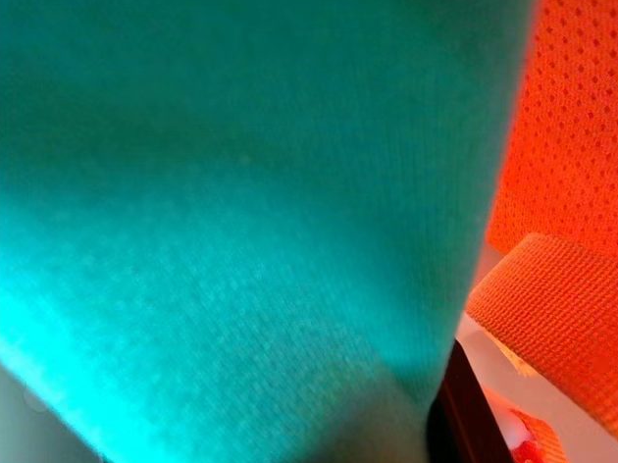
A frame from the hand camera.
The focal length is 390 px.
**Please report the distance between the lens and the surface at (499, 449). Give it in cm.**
6 centimetres.

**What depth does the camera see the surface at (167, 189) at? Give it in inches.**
2 inches.

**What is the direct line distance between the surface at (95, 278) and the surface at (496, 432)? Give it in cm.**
7 centimetres.

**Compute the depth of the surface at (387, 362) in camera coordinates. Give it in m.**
0.06 metres.

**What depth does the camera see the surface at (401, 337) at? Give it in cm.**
6 centimetres.

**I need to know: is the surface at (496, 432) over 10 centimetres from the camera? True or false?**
False.

